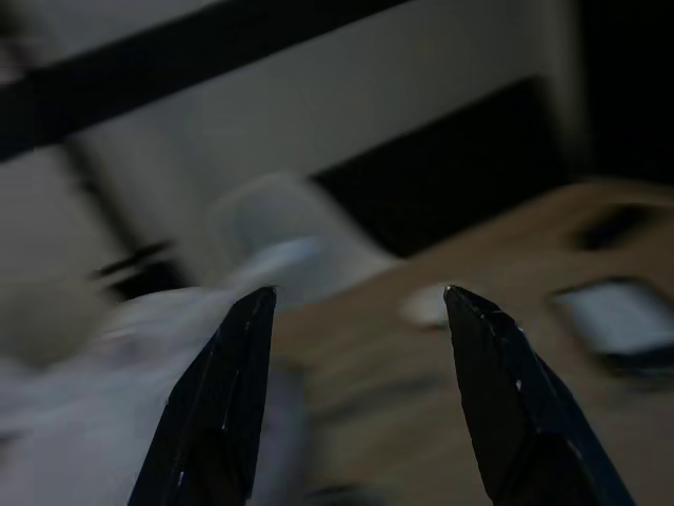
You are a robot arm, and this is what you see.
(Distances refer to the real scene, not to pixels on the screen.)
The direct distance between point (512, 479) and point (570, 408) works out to 16 mm.
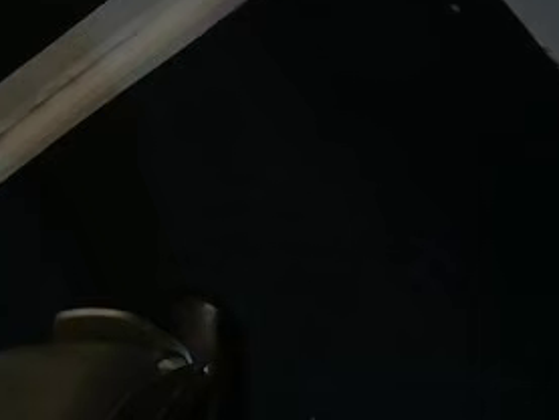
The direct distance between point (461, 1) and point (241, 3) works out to 196 mm.
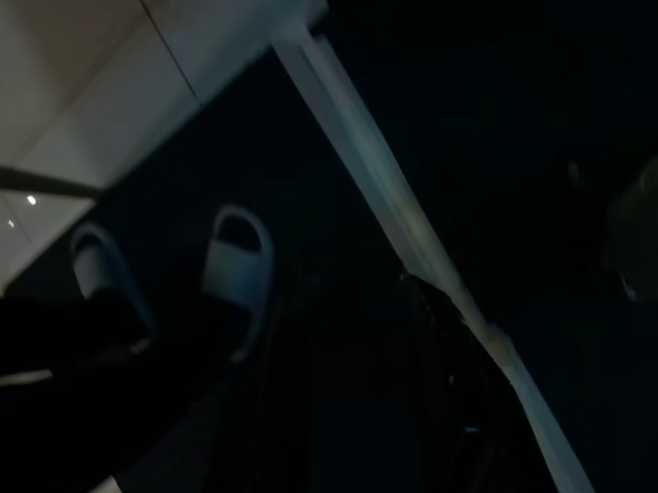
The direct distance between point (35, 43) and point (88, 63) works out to 141 mm.
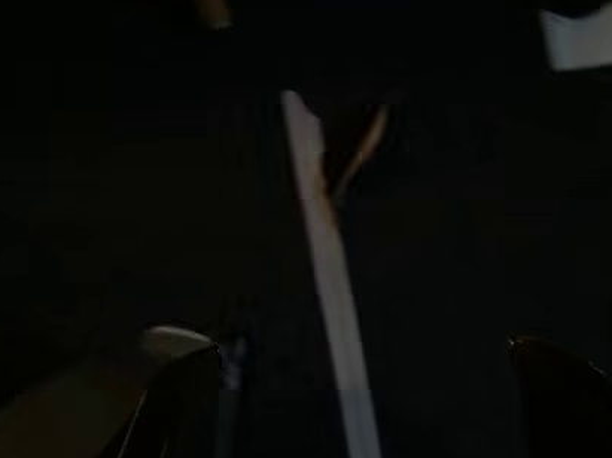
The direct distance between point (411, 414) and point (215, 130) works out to 366 mm.
